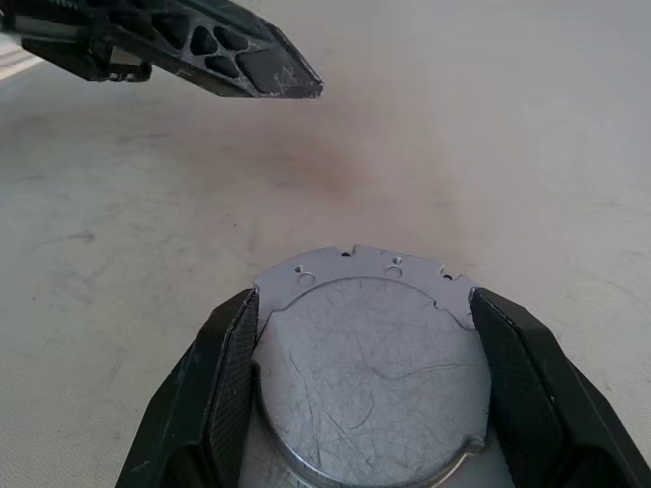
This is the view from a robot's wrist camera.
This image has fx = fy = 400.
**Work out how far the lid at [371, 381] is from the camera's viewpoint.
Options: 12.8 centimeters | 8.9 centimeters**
8.9 centimeters

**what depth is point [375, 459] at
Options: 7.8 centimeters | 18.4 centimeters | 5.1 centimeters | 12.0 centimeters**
7.8 centimeters

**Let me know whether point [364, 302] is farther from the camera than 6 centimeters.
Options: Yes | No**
Yes

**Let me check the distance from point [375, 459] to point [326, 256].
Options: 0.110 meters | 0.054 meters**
0.054 meters

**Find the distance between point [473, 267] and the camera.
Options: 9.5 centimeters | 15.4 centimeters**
15.4 centimeters

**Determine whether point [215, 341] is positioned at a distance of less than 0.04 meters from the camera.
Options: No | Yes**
No

